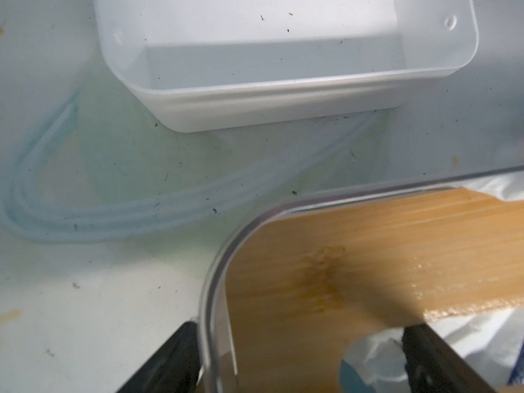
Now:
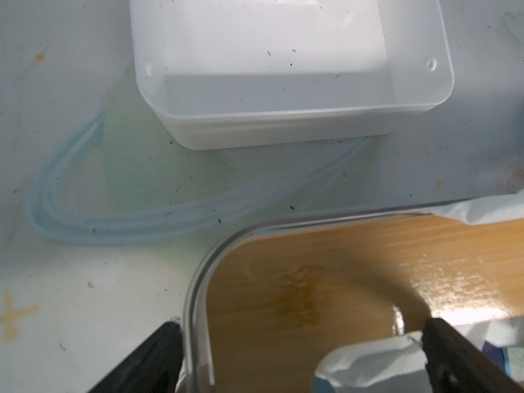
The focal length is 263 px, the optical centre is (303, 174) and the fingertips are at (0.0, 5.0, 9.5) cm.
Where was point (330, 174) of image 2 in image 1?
[335, 153]
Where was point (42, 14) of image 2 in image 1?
out of view
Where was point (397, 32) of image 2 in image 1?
out of view
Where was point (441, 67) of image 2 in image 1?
[463, 24]
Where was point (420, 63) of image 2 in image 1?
[436, 21]
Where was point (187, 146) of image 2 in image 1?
[174, 128]
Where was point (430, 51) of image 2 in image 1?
[449, 7]
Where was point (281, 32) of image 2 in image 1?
out of view
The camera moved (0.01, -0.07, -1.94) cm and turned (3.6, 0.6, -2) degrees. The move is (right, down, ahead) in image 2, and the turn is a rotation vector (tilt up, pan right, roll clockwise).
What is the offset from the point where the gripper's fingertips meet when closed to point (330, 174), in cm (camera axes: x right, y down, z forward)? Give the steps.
In image 1: (335, 153)
Lens distortion: small
Corrected for the turn = (335, 153) rotated by (-3.6, -0.6, 2) degrees = (333, 171)
Disparity in x = 333 − 330 = 3 px, too small to triangulate
Depth ≈ 20.2 cm
Right of the camera = (x − centre x) × depth / focal length = (330 − 303) × 20.2 / 263 = 2.1 cm
Down from the camera = (y − centre y) × depth / focal length = (174 − 174) × 20.2 / 263 = 0.0 cm
From the fingertips = (right, down, depth) − fingertips = (2.1, 0.0, 20.2) − (0.0, 5.0, 9.5) = (2.1, -5.0, 10.7) cm
Would closing now pinch that exact spot? no
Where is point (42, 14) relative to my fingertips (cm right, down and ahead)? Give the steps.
In image 1: out of view, so can't triangulate
Depth ≈ 17.2 cm
Right of the camera ≈ -16.9 cm
Down from the camera ≈ -9.8 cm
From the fingertips = (right, down, depth) − fingertips = (-16.9, -9.8, 17.2) − (0.0, 5.0, 9.5) = (-16.9, -14.8, 7.7) cm
Would closing now pinch that exact spot? no
